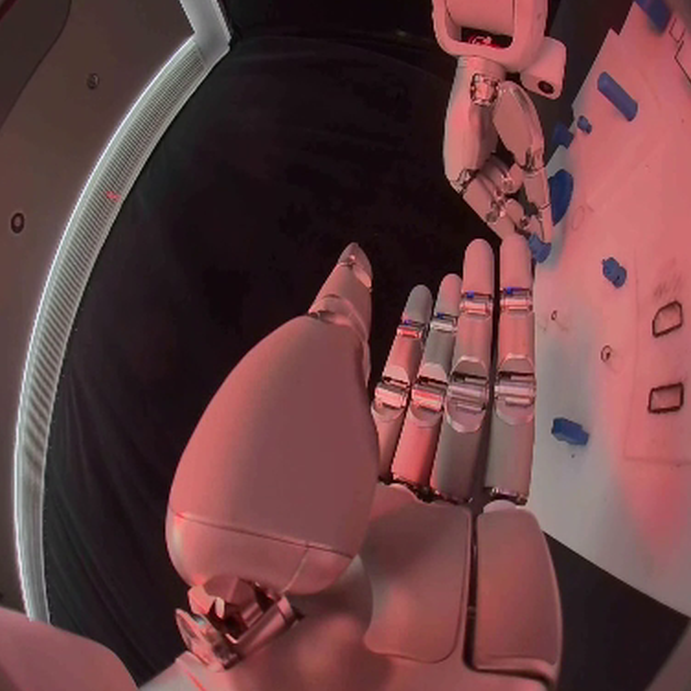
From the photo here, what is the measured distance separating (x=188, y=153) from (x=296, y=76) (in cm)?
52.6

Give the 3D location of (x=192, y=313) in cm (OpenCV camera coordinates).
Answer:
(-45.3, -7.4, 65.3)

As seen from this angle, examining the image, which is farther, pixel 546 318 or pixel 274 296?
pixel 274 296

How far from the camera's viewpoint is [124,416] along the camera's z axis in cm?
59.4

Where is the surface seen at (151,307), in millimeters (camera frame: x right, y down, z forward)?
(-624, -94, 656)

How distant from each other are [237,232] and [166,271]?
0.27 meters

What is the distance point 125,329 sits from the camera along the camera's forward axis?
64.1 cm

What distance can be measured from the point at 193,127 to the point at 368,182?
80.4 cm

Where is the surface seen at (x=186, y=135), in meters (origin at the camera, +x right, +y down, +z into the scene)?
(-0.678, -0.721, 0.788)

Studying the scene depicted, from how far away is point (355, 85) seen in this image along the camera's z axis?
30.93 inches

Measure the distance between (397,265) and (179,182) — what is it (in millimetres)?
840

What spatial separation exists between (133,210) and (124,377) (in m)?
0.56

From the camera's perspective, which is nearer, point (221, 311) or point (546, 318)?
point (546, 318)

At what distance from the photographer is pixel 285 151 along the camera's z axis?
744 mm

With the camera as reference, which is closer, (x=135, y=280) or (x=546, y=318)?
(x=546, y=318)

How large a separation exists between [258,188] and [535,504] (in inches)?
34.53

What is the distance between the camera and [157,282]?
0.67 meters

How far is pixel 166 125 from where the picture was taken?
2.694 ft

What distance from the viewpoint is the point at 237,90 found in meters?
0.82

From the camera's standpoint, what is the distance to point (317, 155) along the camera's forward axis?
2.420 ft

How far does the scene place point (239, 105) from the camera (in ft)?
2.62
